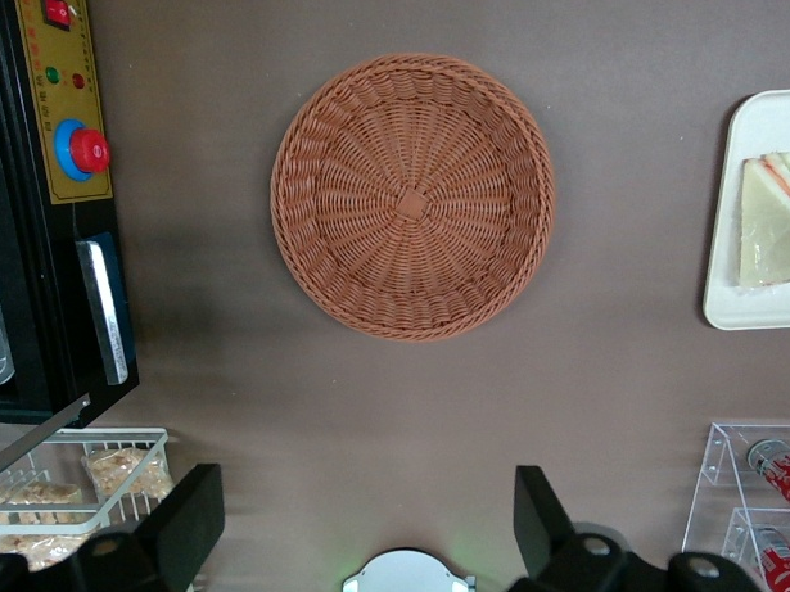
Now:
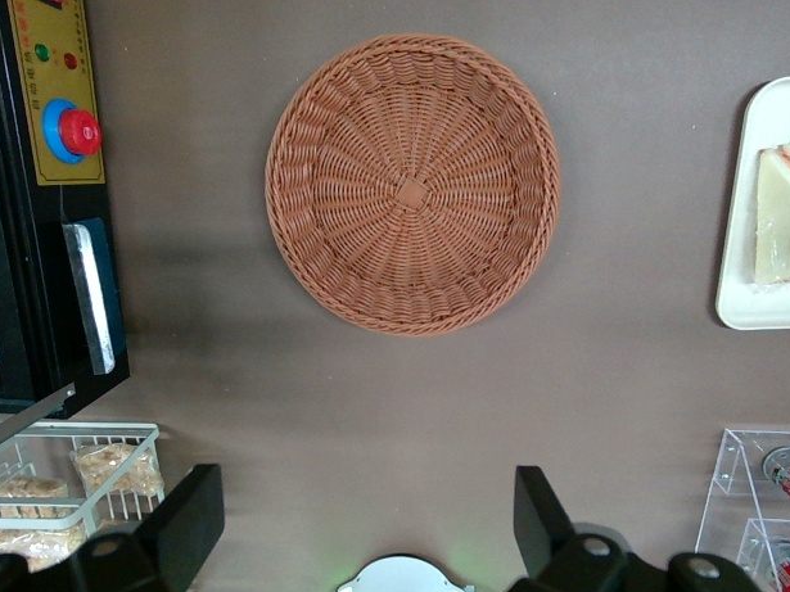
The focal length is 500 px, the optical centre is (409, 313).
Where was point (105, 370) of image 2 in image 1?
[119, 380]
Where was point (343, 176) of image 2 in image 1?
[345, 188]
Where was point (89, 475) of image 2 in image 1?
[100, 479]
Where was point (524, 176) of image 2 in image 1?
[520, 187]
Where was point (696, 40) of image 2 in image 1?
[683, 55]
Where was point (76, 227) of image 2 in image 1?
[88, 244]
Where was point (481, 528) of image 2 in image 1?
[480, 522]
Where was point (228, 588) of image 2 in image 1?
[236, 585]
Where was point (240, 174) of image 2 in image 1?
[245, 186]
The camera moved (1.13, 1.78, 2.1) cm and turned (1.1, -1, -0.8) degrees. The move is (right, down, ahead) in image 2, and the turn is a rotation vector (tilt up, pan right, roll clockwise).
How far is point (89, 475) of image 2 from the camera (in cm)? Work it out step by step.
Match in image 1: (100, 479)
Lens distortion: small
With the camera's turn undone = (100, 479) rotated by (-1.1, 1, 0.8) degrees = (108, 484)
Parallax in x = 108 - 89 = 19 px
Pixels from centre = 108 - 409 = -301 px
Depth = (focal length * move right - pixels from centre * move ahead) / parallax = (500 * 1.13 - (-301) * 2.1) / 19 = (565 - (-632.1)) / 19 = 1197.1 / 19 = 63.0 cm
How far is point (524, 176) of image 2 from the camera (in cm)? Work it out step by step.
Match in image 1: (520, 187)
Lens distortion: small
With the camera's turn undone = (520, 187) rotated by (-1.1, 1, 0.8) degrees = (530, 198)
Parallax in y = 198 - 176 = 22 px
Pixels from centre = 198 - 313 = -115 px
Depth = (focal length * move down - pixels from centre * move ahead) / parallax = (500 * 1.78 - (-115) * 2.1) / 22 = (890 - (-241.5)) / 22 = 1131.5 / 22 = 51.4 cm
